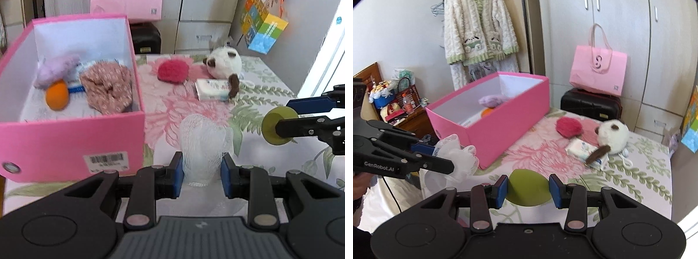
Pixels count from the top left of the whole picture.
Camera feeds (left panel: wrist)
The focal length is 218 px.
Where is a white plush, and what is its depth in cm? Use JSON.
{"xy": [223, 62], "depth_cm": 42.5}
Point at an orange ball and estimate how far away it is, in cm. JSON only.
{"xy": [56, 97], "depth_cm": 28.7}
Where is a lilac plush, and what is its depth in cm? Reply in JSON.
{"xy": [54, 66], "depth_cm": 27.6}
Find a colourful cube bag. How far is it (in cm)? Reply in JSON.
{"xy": [264, 27], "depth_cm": 84.1}
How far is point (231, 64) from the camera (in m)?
0.428
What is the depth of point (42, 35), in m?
0.334
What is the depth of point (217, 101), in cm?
41.3
